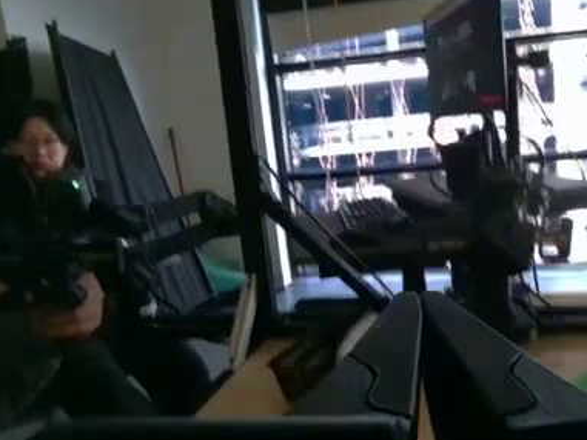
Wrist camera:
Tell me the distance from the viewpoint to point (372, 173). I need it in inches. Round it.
141 inches.
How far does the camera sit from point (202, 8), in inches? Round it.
138 inches.
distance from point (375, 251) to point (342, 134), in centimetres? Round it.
266 centimetres.
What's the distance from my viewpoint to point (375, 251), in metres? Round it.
1.08 metres.
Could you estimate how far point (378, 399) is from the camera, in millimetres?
60 millimetres.
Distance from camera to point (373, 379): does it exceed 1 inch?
Yes.
